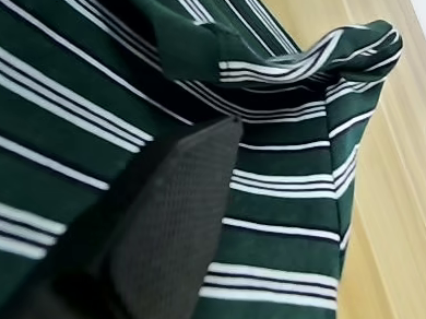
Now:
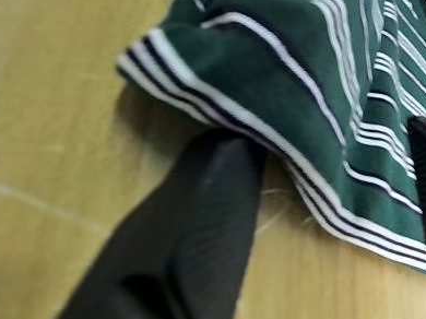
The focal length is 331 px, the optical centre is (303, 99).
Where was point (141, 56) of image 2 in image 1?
moved
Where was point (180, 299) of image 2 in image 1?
on the gripper
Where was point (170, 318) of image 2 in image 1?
on the gripper
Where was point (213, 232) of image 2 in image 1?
on the gripper
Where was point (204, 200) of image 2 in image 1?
on the gripper
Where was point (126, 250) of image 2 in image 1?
on the gripper
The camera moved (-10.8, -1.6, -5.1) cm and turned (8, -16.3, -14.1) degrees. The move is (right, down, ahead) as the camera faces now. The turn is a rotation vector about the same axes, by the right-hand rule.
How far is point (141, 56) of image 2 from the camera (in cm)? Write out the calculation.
Match in image 1: it moved, so can't triangulate
Depth ≈ 8.0 cm
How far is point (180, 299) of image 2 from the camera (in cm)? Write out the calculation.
Match in image 1: it moves with the camera, so can't triangulate
Depth ≈ 5.5 cm
